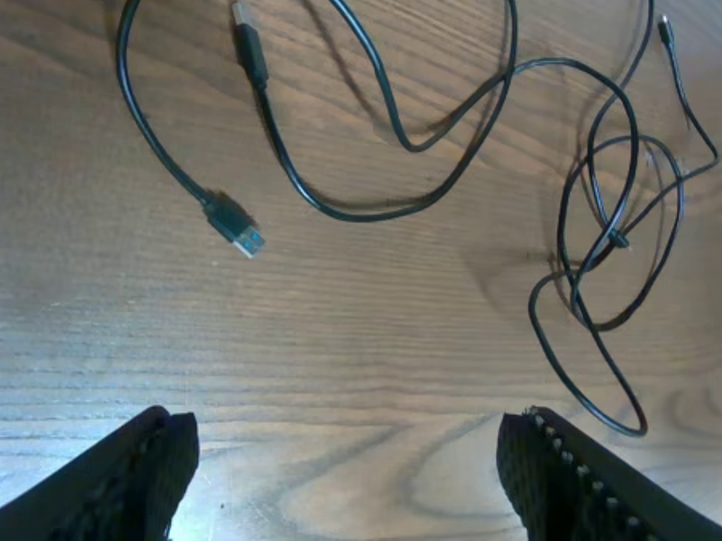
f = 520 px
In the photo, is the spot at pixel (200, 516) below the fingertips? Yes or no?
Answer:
yes
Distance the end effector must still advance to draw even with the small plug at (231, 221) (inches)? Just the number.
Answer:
7.0
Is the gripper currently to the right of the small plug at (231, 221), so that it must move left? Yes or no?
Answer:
yes
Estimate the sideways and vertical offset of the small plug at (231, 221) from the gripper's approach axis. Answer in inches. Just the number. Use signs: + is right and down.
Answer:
[-2.4, 1.2]
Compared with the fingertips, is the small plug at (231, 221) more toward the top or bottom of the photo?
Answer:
top
